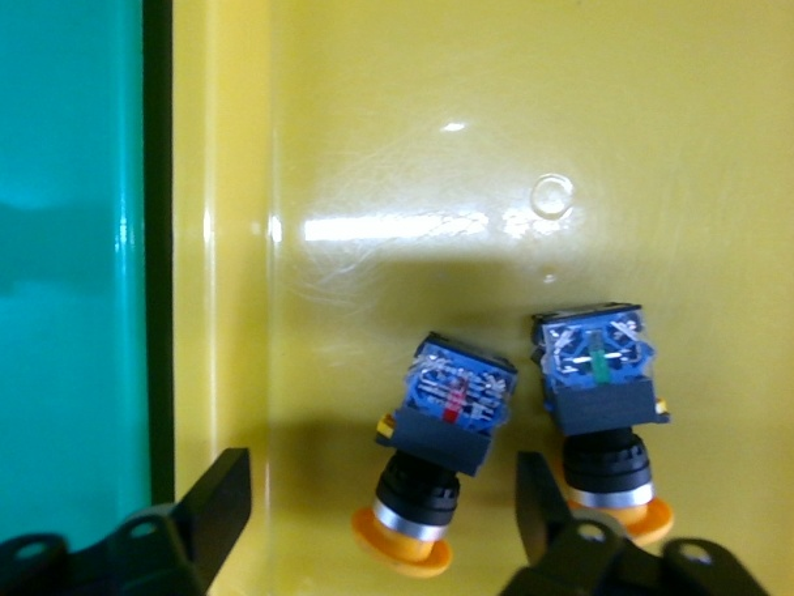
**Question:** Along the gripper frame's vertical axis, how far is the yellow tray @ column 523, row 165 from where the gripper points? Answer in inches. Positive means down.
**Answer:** -4.0

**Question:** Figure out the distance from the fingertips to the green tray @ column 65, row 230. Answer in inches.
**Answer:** 6.3

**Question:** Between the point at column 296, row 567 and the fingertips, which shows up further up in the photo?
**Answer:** the fingertips

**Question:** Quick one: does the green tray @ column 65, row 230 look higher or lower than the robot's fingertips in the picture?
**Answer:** higher

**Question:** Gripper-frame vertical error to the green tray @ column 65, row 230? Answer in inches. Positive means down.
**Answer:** -3.0

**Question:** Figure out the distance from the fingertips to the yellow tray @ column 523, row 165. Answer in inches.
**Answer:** 4.7

